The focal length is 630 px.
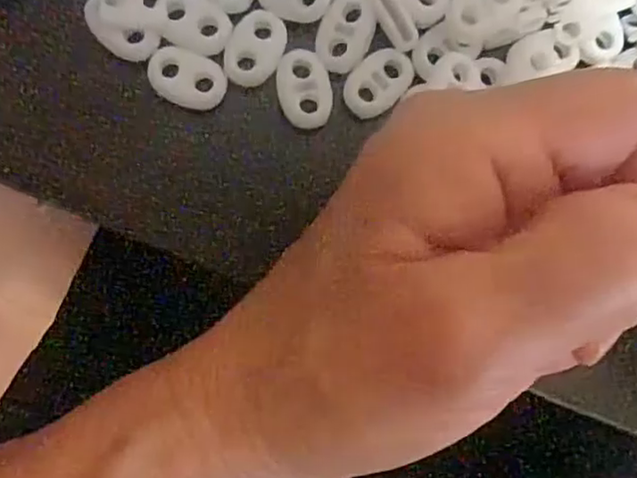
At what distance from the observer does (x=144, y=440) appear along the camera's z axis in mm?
131

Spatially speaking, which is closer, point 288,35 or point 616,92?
point 616,92

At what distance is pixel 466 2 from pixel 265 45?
0.187 ft

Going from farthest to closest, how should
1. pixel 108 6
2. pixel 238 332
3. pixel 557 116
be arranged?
pixel 108 6
pixel 238 332
pixel 557 116

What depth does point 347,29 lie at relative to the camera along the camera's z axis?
0.584ft

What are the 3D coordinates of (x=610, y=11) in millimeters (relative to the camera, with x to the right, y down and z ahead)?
(87, -68, 186)

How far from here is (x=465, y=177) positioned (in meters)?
0.110

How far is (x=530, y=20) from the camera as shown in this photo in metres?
0.182

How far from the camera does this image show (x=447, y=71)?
0.579 ft

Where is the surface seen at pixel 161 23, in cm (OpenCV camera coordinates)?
(-4.4, -6.0, 17.6)

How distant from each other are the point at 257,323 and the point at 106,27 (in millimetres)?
94

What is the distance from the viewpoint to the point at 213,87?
0.178 meters

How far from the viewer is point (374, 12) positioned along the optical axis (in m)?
0.177

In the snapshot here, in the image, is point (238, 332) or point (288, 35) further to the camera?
point (288, 35)

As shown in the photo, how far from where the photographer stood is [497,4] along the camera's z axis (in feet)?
0.568

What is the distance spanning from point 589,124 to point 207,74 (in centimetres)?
10.5

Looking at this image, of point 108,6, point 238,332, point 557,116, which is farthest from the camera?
point 108,6

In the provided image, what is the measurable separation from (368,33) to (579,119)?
0.080 metres

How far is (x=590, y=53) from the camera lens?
18.8 centimetres

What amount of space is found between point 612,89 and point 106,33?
13.0cm

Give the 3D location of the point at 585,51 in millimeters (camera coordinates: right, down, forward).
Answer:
(80, -56, 188)

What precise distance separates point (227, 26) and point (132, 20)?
26mm

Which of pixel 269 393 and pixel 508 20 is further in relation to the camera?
pixel 508 20
